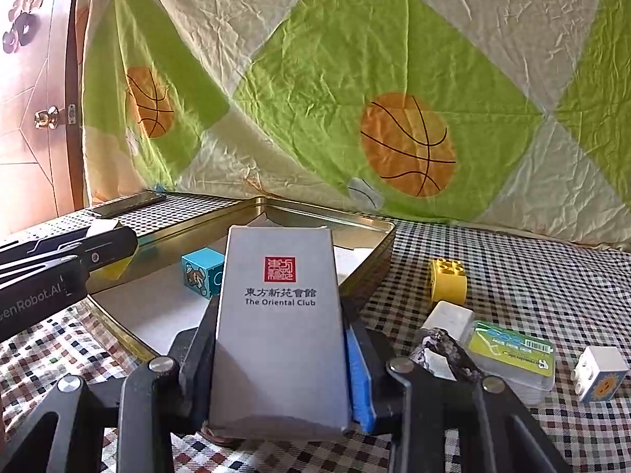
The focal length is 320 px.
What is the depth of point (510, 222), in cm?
42.1
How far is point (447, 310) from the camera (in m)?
0.227
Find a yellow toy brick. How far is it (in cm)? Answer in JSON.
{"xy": [448, 281], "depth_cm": 24.8}
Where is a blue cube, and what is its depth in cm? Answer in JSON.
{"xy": [201, 272], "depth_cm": 27.3}
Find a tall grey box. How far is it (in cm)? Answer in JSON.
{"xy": [278, 331], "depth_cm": 9.5}
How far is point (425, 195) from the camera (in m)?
0.466
